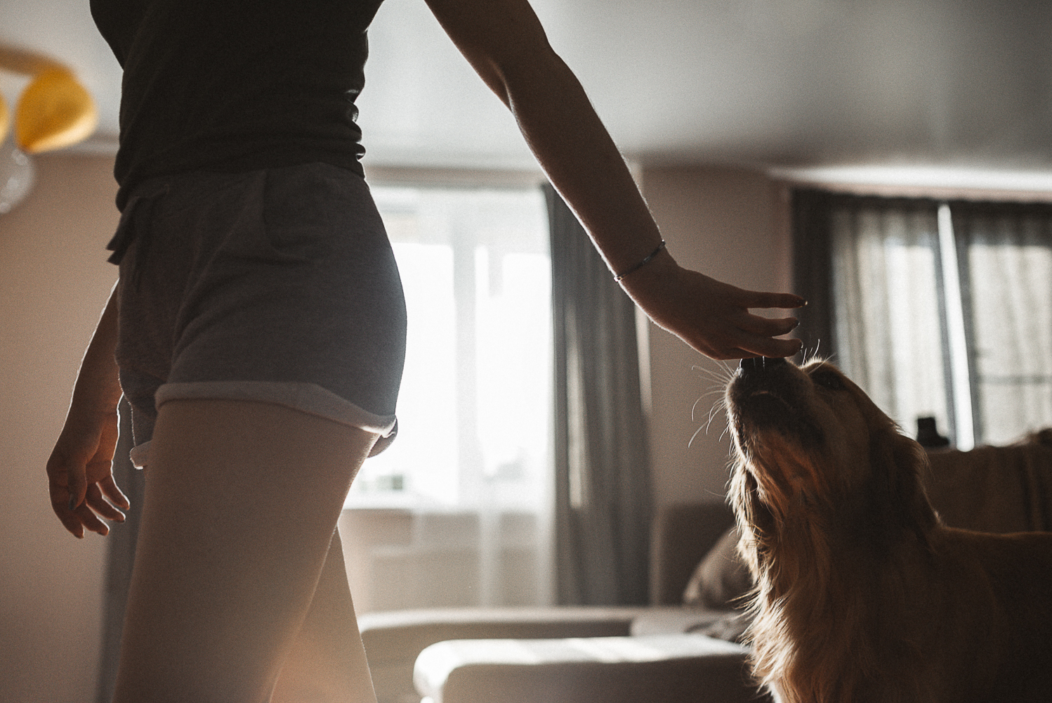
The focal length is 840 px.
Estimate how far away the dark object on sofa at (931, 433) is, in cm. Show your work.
Opposite edges: (916, 438), (948, 439)
Real size ≈ 9.3 cm
Size in the image = sqrt((948 - 916)^2 + (439 - 438)^2) = 32 px
Distance = focal length * real size / size in the image = 840 * 9.3 / 32 = 244.1 cm
